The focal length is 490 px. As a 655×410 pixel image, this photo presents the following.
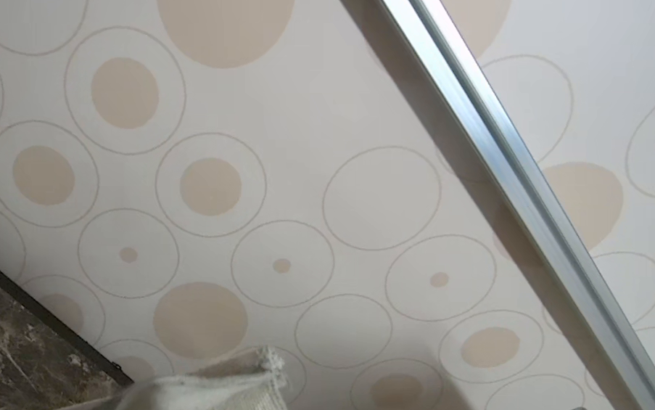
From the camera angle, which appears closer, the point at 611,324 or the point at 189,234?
the point at 189,234

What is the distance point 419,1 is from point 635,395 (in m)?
0.458

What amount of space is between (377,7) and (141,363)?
1.367 feet

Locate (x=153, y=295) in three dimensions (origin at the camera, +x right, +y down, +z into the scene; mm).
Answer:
(-184, 91, 488)

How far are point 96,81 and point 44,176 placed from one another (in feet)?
0.336

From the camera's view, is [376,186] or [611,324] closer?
[376,186]

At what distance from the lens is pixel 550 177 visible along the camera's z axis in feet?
1.641

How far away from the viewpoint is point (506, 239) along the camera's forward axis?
0.529 meters

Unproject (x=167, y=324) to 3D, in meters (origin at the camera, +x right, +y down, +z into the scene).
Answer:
(-0.175, 0.123, 0.509)

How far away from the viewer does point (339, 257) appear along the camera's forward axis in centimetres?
51.0

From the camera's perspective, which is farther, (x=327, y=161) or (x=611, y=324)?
(x=611, y=324)

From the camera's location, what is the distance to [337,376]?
0.593m

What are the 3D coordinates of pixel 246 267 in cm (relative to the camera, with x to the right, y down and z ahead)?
(-8.4, 6.0, 49.5)

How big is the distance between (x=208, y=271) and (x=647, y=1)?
40.0cm

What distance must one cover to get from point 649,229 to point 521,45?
0.222 m

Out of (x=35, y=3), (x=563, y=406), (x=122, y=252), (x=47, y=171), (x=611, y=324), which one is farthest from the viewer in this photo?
(x=563, y=406)

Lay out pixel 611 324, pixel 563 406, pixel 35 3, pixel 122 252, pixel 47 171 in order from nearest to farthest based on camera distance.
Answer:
pixel 35 3
pixel 47 171
pixel 122 252
pixel 611 324
pixel 563 406

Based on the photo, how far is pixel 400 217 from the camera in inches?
19.63

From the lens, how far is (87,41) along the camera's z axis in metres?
0.362

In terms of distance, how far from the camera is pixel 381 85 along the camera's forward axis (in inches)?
17.02

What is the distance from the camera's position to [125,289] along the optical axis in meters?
0.478

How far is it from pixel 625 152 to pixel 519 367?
9.66 inches

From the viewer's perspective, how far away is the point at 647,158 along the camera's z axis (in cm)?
50.5
